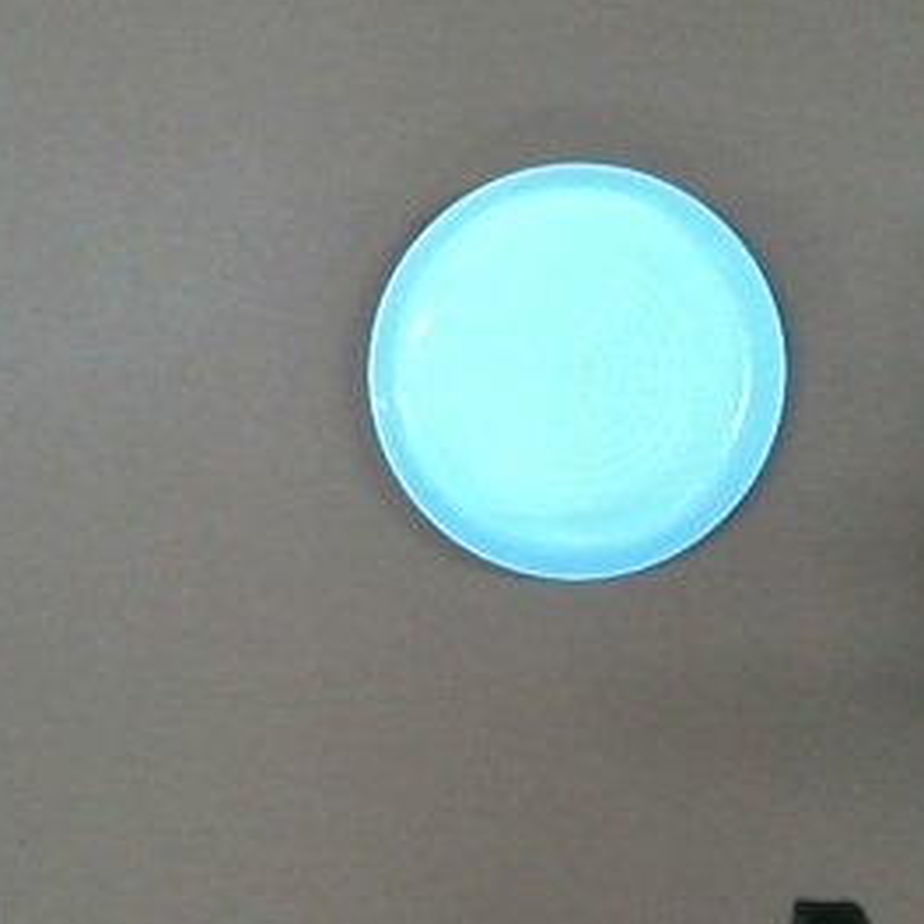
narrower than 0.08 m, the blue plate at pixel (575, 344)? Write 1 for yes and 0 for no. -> 0
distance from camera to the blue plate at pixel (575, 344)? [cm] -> around 62 cm
